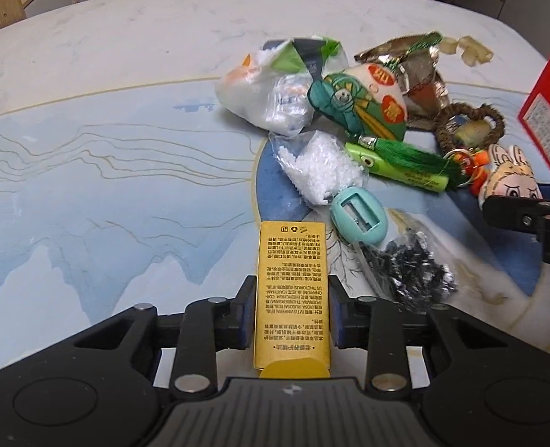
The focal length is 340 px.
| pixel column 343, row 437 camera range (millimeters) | 48 |
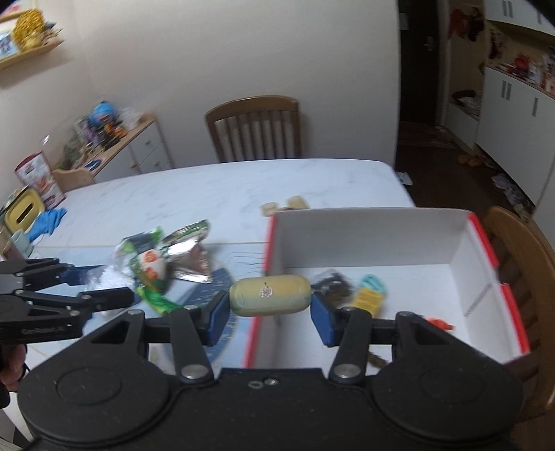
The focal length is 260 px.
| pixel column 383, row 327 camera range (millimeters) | 85 |
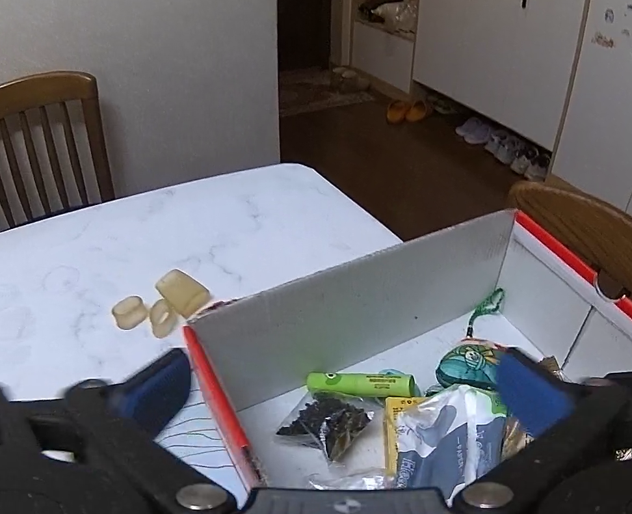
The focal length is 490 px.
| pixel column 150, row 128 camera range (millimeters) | 1220 |
